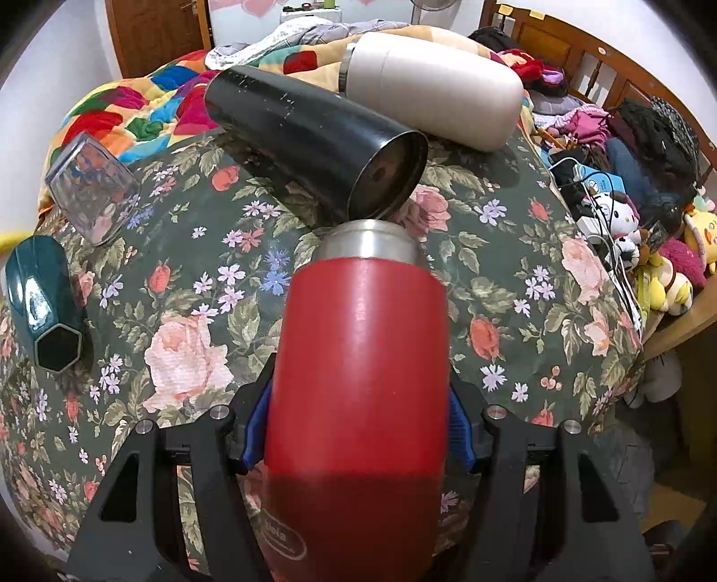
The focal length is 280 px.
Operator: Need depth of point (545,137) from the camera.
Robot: About 23.9 in
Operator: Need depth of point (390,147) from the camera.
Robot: About 4.7 in
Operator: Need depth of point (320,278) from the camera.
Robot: About 3.4 in
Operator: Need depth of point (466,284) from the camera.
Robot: About 5.6 in
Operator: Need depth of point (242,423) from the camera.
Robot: About 2.8 in
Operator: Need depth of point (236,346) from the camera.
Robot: About 4.9 in
